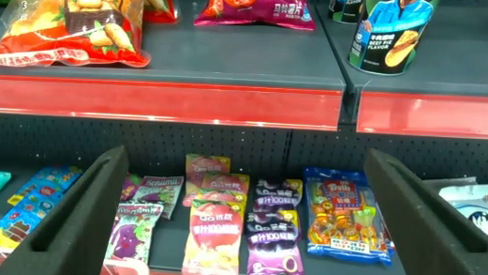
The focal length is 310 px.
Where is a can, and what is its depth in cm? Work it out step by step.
Position in the image: (395, 18)
Endpoints: (358, 21), (418, 39)
Apparent size = √((418 - 358)² + (39 - 21)²) = 63 px
Actual size ≈ 6.1 cm
Depth = focal length × actual size / apparent size = 310 × 6.1 / 63 = 30.0 cm
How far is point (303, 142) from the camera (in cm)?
71.1
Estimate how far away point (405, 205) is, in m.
0.098
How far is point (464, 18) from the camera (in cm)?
45.3
